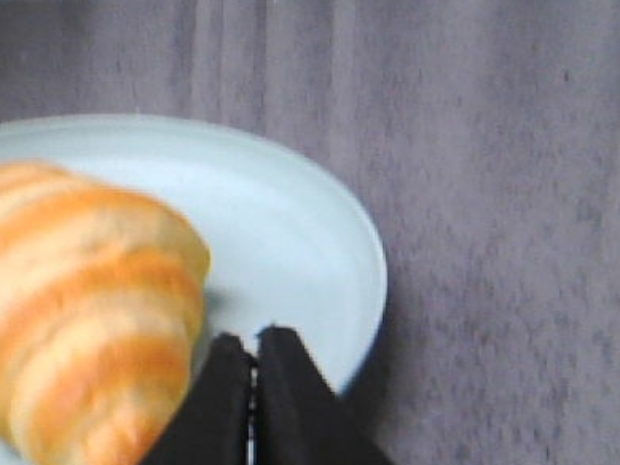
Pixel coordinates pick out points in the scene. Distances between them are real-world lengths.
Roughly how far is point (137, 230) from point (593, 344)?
0.139 meters

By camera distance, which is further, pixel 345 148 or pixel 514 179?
pixel 345 148

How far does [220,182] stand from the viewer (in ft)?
0.988

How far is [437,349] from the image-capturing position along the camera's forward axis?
0.238 m

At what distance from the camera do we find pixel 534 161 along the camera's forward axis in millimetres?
348

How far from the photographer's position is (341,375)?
0.198m

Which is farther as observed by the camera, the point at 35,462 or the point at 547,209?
the point at 547,209

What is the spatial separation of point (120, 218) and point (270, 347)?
12.2 centimetres

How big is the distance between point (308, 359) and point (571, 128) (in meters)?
0.308

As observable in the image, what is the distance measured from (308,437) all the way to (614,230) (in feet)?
0.803

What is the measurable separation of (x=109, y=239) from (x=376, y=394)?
3.37 inches

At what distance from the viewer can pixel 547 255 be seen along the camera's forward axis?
11.19 inches

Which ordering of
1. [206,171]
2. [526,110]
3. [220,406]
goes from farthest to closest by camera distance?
[526,110] > [206,171] > [220,406]

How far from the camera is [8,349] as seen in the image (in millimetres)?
193

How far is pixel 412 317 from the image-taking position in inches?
9.89

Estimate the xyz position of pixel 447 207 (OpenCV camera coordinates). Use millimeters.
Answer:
(54, -10, 312)

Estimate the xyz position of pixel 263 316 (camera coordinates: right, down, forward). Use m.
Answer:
(-0.014, 0.026, 0.241)

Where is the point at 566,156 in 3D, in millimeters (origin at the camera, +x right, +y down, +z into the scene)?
(113, -34, 353)

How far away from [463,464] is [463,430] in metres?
0.011

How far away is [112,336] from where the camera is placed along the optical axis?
19.5 cm

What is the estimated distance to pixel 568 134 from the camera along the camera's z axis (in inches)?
14.68

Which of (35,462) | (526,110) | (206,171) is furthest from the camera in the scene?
(526,110)
